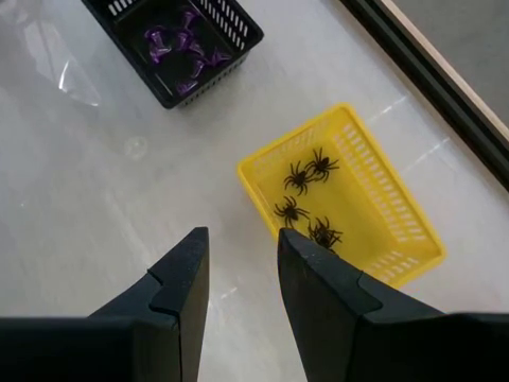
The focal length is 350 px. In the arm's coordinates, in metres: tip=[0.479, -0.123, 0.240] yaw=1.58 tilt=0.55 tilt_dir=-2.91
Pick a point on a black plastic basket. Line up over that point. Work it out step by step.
Black plastic basket: pixel (180, 42)
Going straight down, the gripper lands at: (259, 250)
Error right in the image: about -0.079 m
Error up in the image: about 0.217 m
Image right, in the arm's axes = (cos(yaw), sin(yaw)) = (cos(1.58), sin(1.58)) = (-0.009, 1.000)
Image up, in the arm's axes = (-sin(yaw), cos(yaw)) = (-1.000, -0.009)
Move = error right * image right + error up * image up = -0.079 * (-0.009, 1.000) + 0.217 * (-1.000, -0.009) = (-0.216, -0.081) m
Target = tip + move = (0.479, -0.123) + (-0.216, -0.081) = (0.263, -0.204) m
Length of the move = sqrt((-0.216)^2 + (-0.081)^2) = 0.231 m
Already lined up (within 0.02 m)? 0.231 >= 0.02, so no
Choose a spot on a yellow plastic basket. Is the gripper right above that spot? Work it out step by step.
Yellow plastic basket: pixel (354, 202)
Going straight down, the gripper lands at: (259, 250)
Error right in the image: about 0.092 m
Error up in the image: about 0.046 m
Image right, in the arm's axes = (cos(yaw), sin(yaw)) = (cos(1.58), sin(1.58)) = (-0.009, 1.000)
Image up, in the arm's axes = (-sin(yaw), cos(yaw)) = (-1.000, -0.009)
Move = error right * image right + error up * image up = 0.092 * (-0.009, 1.000) + 0.046 * (-1.000, -0.009) = (-0.047, 0.092) m
Target = tip + move = (0.479, -0.123) + (-0.047, 0.092) = (0.432, -0.031) m
Length of the move = sqrt((-0.047)^2 + 0.092^2) = 0.103 m
Lined up (within 0.02 m)? 0.103 >= 0.02, so no
